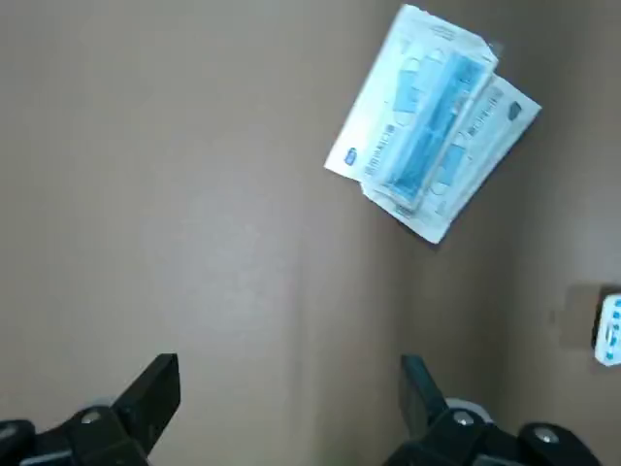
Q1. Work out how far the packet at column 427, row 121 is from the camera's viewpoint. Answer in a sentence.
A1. From the lens, the packet at column 427, row 121 is about 20.6 in away.

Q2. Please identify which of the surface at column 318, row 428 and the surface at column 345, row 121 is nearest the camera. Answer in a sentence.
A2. Of the surface at column 318, row 428 and the surface at column 345, row 121, the one in front from the camera's view is the surface at column 345, row 121.

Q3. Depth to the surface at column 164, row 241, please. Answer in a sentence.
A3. The camera depth at the surface at column 164, row 241 is 23.0 in.

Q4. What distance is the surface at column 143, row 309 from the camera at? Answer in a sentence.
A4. The surface at column 143, row 309 sits 23.8 in from the camera.

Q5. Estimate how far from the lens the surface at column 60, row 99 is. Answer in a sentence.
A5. As far as I can tell, the surface at column 60, row 99 is 21.6 in from the camera.

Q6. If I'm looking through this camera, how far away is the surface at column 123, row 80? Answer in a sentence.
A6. From the lens, the surface at column 123, row 80 is about 21.3 in away.

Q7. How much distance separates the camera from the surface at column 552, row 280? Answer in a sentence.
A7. Measured from the camera, the surface at column 552, row 280 is 23.1 in away.

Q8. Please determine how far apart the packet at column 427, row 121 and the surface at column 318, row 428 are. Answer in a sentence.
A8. Measured in 3D, the distance from the packet at column 427, row 121 to the surface at column 318, row 428 is 20.6 in.

